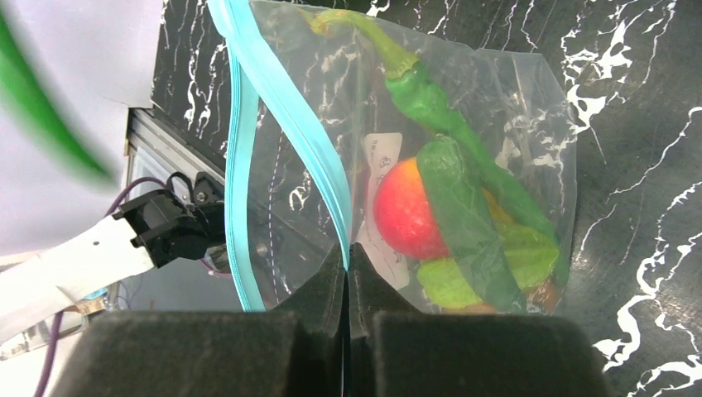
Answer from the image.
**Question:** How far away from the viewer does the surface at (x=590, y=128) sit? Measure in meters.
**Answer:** 0.278 m

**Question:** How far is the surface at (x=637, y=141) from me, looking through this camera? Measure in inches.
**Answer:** 10.3 in

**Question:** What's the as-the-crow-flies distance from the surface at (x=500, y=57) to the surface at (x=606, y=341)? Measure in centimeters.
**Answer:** 25.3 cm

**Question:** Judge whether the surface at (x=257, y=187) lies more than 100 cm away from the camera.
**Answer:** no

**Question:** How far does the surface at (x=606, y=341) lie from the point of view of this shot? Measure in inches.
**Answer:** 11.5 in

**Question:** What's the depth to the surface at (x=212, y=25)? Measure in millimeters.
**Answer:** 508 mm

